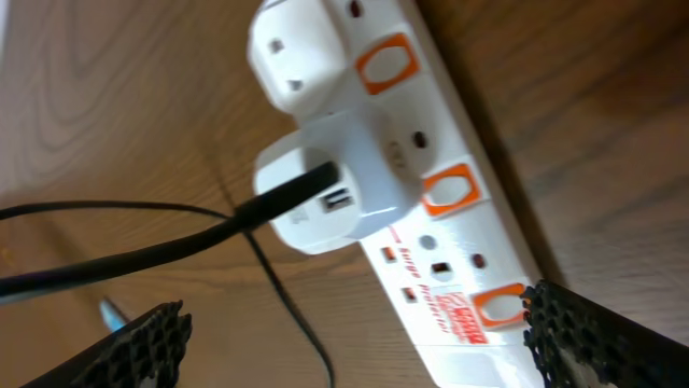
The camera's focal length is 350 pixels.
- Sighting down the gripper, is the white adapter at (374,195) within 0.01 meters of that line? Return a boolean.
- False
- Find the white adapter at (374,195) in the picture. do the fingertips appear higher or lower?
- The fingertips are lower in the picture.
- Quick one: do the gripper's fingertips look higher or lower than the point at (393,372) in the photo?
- In the photo, the gripper's fingertips appear higher than the point at (393,372).
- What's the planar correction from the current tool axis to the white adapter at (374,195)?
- Move 1 centimeter to the right and 2 centimeters up.
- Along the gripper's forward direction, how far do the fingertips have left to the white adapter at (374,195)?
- Estimated 3 centimeters.
